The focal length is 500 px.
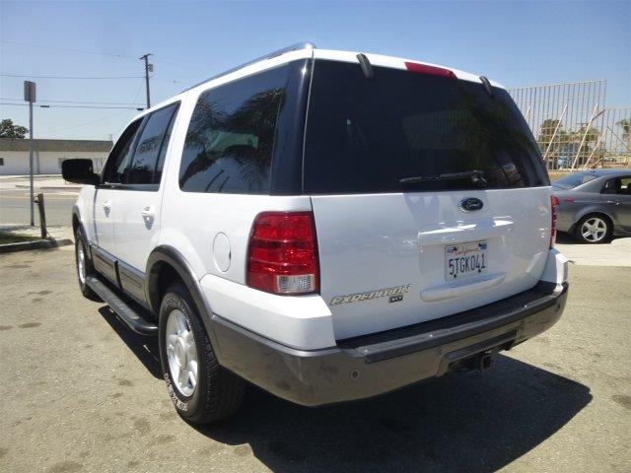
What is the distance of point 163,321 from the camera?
318 cm

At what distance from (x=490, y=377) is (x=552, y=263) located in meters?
1.05

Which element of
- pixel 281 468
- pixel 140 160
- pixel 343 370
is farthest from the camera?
pixel 140 160

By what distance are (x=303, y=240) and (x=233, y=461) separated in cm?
136

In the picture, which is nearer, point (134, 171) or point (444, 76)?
point (444, 76)

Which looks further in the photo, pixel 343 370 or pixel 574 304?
pixel 574 304

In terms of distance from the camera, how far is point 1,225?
1239 cm

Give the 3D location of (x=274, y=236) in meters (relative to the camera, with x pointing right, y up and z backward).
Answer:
(-0.18, 0.00, -2.18)

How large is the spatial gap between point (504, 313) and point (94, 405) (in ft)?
8.81

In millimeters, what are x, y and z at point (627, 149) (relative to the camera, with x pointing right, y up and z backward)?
(12060, 3372, -19172)

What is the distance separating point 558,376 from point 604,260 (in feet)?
16.4

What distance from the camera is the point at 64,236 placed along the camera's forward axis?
10.5m

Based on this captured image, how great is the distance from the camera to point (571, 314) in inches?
204

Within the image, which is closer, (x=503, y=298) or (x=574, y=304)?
(x=503, y=298)

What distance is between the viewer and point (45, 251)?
9078mm

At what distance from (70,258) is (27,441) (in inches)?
242

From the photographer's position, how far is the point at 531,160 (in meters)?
3.17

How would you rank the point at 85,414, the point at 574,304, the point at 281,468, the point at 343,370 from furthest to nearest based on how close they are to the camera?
1. the point at 574,304
2. the point at 85,414
3. the point at 281,468
4. the point at 343,370

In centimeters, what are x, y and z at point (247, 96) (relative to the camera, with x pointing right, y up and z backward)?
(-36, 74, -262)

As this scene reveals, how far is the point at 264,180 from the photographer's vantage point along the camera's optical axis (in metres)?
2.28

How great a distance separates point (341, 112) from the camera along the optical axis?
7.66ft

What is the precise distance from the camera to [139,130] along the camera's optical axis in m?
4.22

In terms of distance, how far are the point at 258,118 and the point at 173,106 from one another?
1.33 meters
